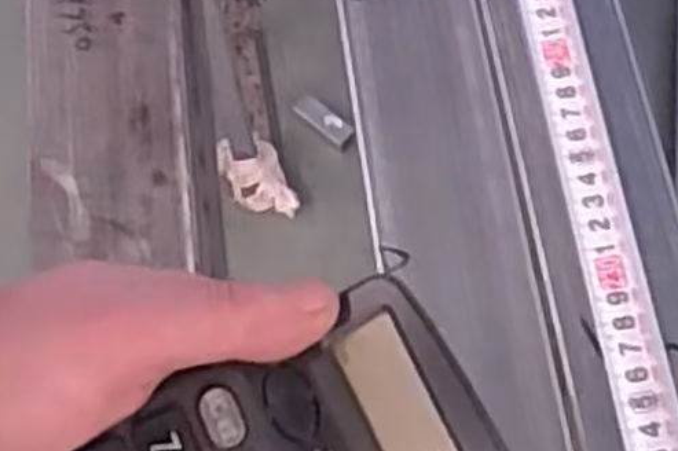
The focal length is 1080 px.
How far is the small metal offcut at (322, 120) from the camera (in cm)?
144.7
